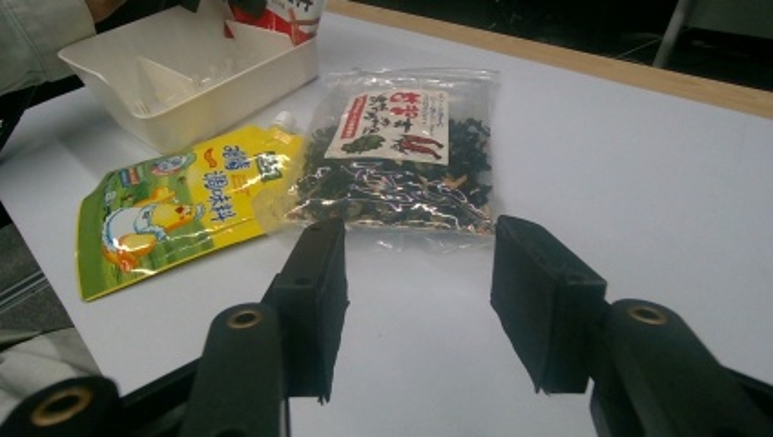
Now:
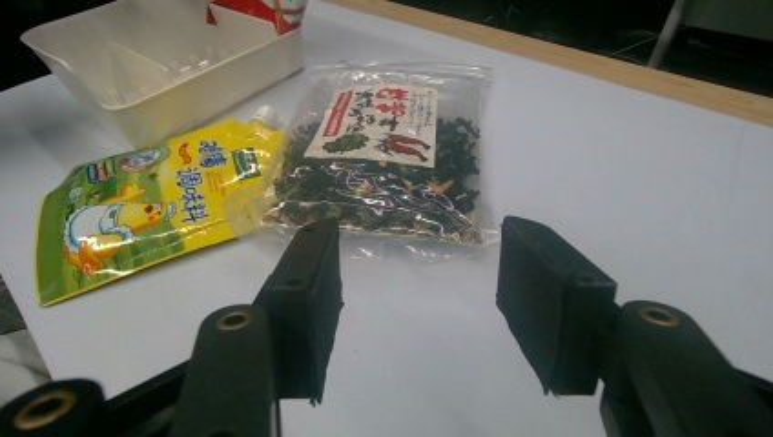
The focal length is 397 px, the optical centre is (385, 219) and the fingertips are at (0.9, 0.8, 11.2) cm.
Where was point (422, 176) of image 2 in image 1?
[437, 173]
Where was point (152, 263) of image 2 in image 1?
[184, 259]
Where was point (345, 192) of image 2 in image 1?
[364, 189]
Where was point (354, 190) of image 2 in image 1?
[373, 187]
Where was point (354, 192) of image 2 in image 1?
[373, 189]
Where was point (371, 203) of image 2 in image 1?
[389, 199]
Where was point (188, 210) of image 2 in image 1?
[216, 210]
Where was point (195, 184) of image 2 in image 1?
[222, 186]
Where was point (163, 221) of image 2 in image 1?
[193, 220]
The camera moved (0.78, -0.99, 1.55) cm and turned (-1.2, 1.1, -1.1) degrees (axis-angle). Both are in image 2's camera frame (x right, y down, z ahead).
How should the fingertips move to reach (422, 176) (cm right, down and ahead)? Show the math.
Same point in image 1: (437, 173)
Lens distortion: small, but the point shifts too little to triangulate reliably
Depth by eye ≈ 28.7 cm
Right of the camera = (x - centre x) · depth / focal length = (422 - 385) · 28.7 / 397 = 2.7 cm
Down from the camera = (y - centre y) · depth / focal length = (176 - 219) · 28.7 / 397 = -3.1 cm
Offset = (right, down, depth) - fingertips = (2.7, -3.1, 28.7) - (0.9, 0.8, 11.2) = (1.8, -3.9, 17.5) cm
Would closing now pinch that exact spot? no
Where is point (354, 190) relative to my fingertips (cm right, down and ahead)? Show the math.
Same point in image 1: (373, 187)
Lens distortion: small
Without the rotation = (373, 187) rotated by (1.2, -1.1, 1.1) degrees = (366, 178)
Disparity in x = 366 - 354 = 12 px
Pixels from centre = 366 - 385 = -19 px
Depth = (focal length · move right - pixels from centre · move ahead) / disparity = (397 · 0.78 - (-19) · 1.55) / 12 = (309.66 - (-29.45)) / 12 = 339.11 / 12 = 28.3 cm
Right of the camera = (x - centre x) · depth / focal length = (354 - 385) · 28.3 / 397 = -2.2 cm
Down from the camera = (y - centre y) · depth / focal length = (190 - 219) · 28.3 / 397 = -2.1 cm
Offset = (right, down, depth) - fingertips = (-2.2, -2.1, 28.3) - (0.9, 0.8, 11.2) = (-3.1, -2.9, 17.1) cm
Would closing now pinch that exact spot? no
